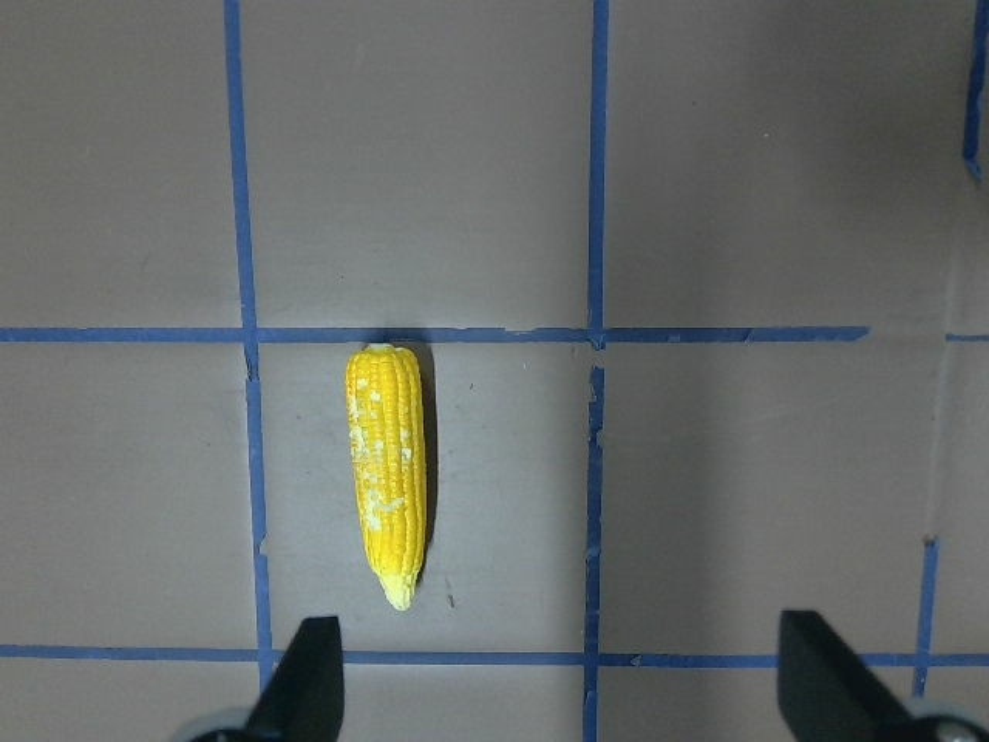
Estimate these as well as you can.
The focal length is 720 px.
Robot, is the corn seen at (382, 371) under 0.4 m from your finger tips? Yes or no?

yes

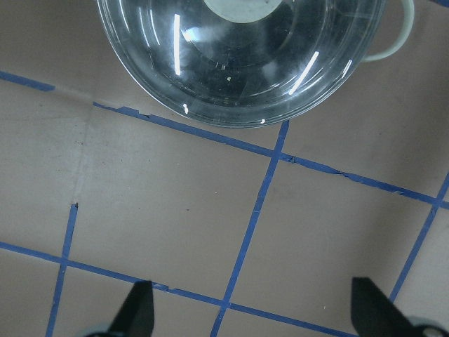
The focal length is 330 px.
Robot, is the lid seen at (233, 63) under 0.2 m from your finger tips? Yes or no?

no

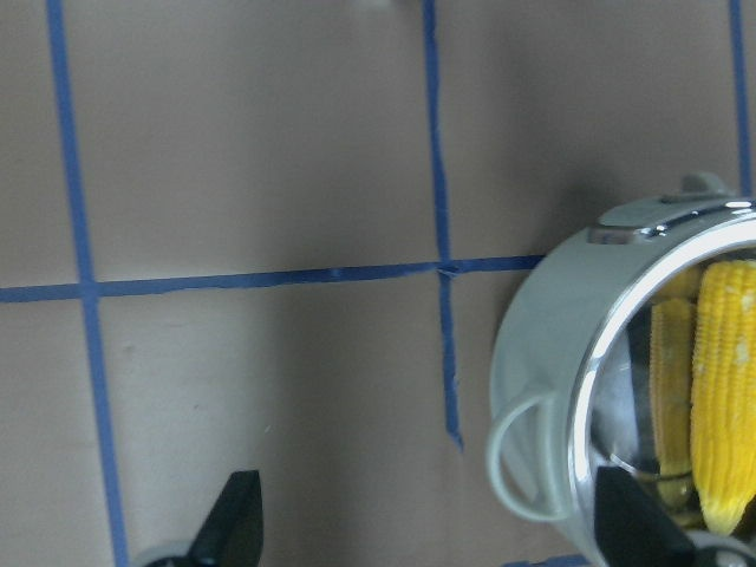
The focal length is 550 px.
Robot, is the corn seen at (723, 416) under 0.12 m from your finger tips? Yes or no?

no

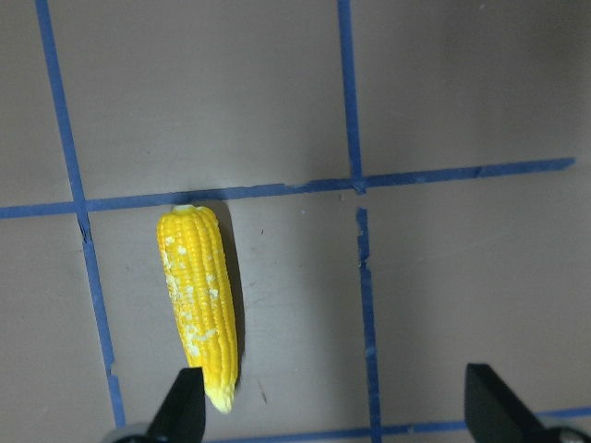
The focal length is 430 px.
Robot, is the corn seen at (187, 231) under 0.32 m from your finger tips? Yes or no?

yes

